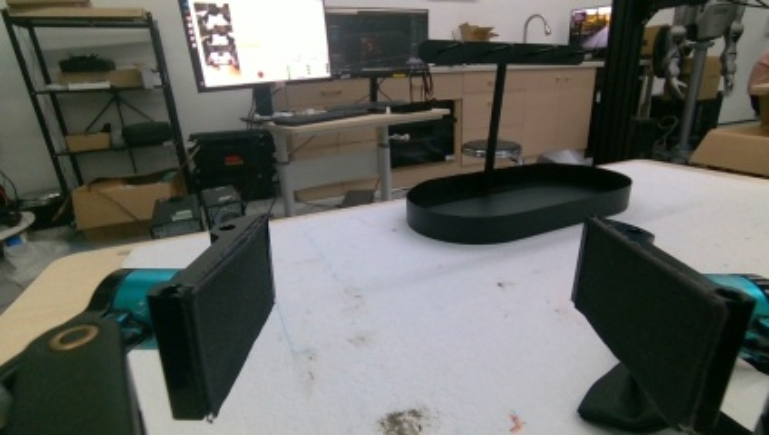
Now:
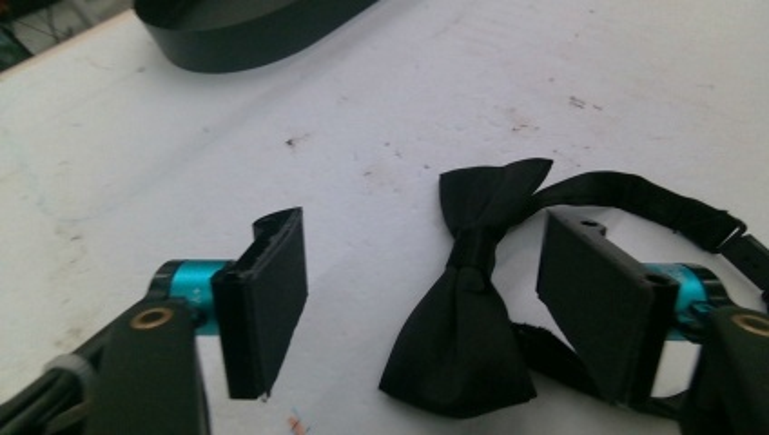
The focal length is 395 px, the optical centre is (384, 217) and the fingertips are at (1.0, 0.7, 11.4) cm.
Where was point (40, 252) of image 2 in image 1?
[335, 298]
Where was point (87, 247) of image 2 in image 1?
[365, 302]
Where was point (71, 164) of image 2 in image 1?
[352, 262]
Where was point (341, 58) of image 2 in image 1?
[533, 252]
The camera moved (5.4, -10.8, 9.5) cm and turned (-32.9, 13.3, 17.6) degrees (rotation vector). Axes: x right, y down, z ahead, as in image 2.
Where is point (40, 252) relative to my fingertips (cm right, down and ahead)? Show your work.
Match in image 1: (335, 298)
Lens distortion: small
Without the rotation = (335, 298) rotated by (32.9, -13.3, -17.6) degrees = (225, 92)
Parallax in x = 225 - 40 = 185 px
Pixels from centre = 225 - 384 = -159 px
Depth = (focal length * move right - pixels from centre * move ahead) / parallax = (395 * 5.4 - (-159) * 9.5) / 185 = (2133 - (-1510.5)) / 185 = 3643.5 / 185 = 19.7 cm
Right of the camera ~ -17.4 cm
Down from the camera ~ 1.8 cm
From the fingertips = (right, down, depth) - fingertips = (-17.4, 1.8, 19.7) - (1.0, 0.7, 11.4) = (-18.4, 1.1, 8.3) cm
If I closed now, would that point be between the fingertips? no
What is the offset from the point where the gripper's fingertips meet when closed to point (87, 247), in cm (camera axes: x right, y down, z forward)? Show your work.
Match in image 1: (365, 302)
Lens distortion: small
Without the rotation = (365, 302) rotated by (32.9, -13.3, -17.6) degrees = (258, 87)
Parallax in x = 258 - 87 = 171 px
Pixels from centre = 258 - 384 = -126 px
Depth = (focal length * move right - pixels from centre * move ahead) / parallax = (395 * 5.4 - (-126) * 9.5) / 171 = (2133 - (-1197)) / 171 = 3330 / 171 = 19.5 cm
Right of the camera = (x - centre x) * depth / focal length = (87 - 384) * 19.5 / 395 = -14.7 cm
Down from the camera = (y - centre y) * depth / focal length = (247 - 217) * 19.5 / 395 = 1.5 cm
From the fingertips = (right, down, depth) - fingertips = (-14.7, 1.5, 19.5) - (1.0, 0.7, 11.4) = (-15.7, 0.8, 8.1) cm
If I closed now, would that point be between the fingertips? no
